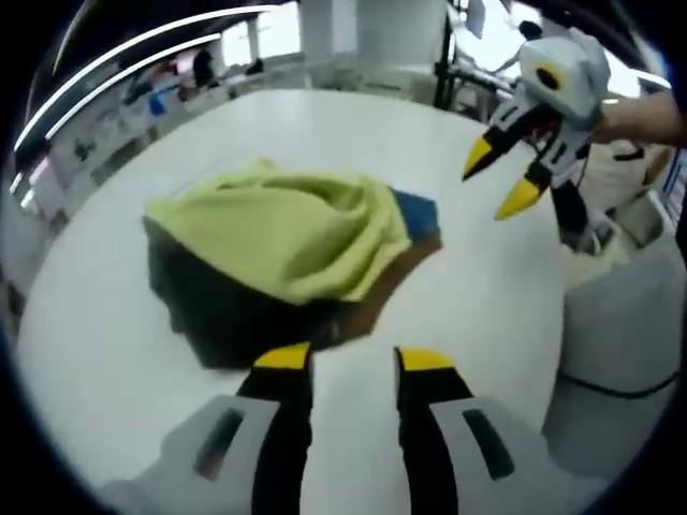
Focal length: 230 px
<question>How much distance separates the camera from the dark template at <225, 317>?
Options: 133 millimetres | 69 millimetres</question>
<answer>133 millimetres</answer>
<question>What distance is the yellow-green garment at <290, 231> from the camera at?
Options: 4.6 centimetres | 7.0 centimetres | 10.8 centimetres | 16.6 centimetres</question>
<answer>16.6 centimetres</answer>
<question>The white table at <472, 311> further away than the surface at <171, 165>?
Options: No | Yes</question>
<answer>No</answer>
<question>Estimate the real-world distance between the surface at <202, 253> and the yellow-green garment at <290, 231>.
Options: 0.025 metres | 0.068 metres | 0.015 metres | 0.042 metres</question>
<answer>0.068 metres</answer>
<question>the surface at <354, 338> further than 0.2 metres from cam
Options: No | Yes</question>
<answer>No</answer>
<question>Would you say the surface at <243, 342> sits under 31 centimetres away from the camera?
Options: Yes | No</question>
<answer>Yes</answer>
